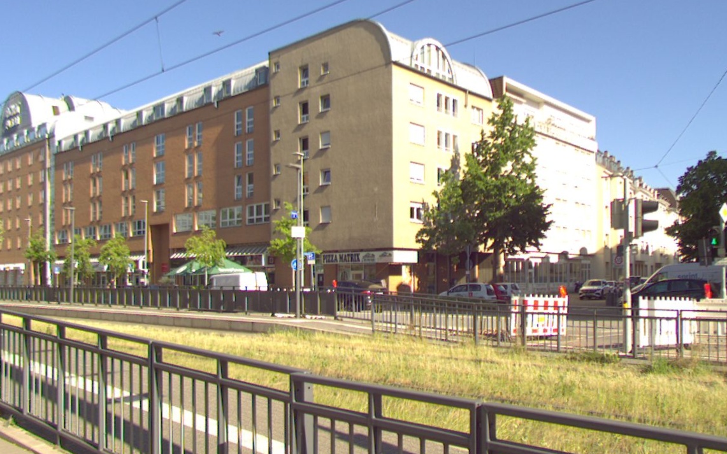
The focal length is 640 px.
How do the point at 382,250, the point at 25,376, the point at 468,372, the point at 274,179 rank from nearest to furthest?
the point at 25,376
the point at 468,372
the point at 382,250
the point at 274,179

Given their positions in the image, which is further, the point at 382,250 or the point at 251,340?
the point at 382,250

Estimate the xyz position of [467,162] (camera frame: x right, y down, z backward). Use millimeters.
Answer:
(6917, -4184, -42451)

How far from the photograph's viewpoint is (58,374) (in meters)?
7.83

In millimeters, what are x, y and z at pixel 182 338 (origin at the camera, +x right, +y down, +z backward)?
(-4654, 2792, -16263)

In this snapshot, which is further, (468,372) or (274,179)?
(274,179)

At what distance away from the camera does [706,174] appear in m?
52.6

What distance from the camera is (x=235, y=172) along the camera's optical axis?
185 ft

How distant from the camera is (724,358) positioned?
11762 mm

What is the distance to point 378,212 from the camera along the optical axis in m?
43.8

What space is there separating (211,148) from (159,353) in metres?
48.4

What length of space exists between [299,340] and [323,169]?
33.1m

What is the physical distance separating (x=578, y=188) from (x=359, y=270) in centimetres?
3230

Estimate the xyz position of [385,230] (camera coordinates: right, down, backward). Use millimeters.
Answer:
(1502, 260, -43378)

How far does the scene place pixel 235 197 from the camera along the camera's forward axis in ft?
185

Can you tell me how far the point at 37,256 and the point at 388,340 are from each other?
6747cm

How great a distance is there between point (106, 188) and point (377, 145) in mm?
41723

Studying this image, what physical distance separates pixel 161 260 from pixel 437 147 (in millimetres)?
32926

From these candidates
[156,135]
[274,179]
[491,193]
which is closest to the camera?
[491,193]

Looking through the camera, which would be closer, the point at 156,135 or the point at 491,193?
the point at 491,193

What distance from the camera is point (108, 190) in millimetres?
72380

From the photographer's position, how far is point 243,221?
5521 cm

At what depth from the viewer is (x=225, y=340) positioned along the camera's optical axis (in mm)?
15365
